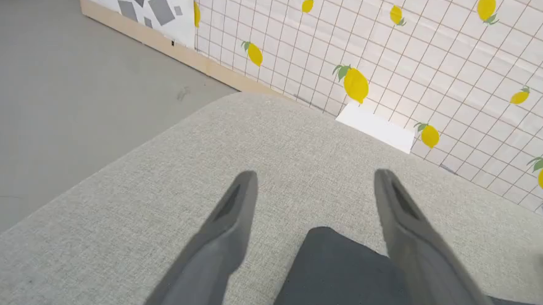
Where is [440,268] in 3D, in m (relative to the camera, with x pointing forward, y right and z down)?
(0.078, 0.046, 0.032)

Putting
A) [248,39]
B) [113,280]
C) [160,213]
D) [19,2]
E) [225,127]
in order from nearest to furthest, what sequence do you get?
[113,280]
[160,213]
[225,127]
[248,39]
[19,2]

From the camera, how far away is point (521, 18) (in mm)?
609

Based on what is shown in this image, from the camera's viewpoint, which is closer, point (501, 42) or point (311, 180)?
point (311, 180)

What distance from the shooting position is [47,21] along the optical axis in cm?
126.4

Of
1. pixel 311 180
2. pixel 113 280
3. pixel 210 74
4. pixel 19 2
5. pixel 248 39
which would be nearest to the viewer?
pixel 113 280

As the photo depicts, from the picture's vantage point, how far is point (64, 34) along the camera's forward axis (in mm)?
1210

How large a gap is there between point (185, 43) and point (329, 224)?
3.335 feet

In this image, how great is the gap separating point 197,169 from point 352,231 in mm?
157

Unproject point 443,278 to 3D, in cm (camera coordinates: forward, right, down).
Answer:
(7.5, 4.5, 3.4)

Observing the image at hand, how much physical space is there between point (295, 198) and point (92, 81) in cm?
97.4

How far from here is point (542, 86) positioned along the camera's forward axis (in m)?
0.645

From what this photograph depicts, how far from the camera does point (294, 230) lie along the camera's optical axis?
26.0 centimetres

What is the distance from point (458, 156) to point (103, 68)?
117.1 cm

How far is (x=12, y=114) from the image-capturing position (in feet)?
2.769

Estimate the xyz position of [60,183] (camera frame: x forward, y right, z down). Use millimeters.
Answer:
(701, -462, 69)

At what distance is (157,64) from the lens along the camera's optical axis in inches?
45.94

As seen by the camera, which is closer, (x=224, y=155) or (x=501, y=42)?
(x=224, y=155)

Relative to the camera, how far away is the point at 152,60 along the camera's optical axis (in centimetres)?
118.1

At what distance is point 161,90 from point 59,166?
1.337 ft

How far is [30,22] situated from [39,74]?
0.414 metres

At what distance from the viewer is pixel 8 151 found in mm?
753

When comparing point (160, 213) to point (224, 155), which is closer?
point (160, 213)
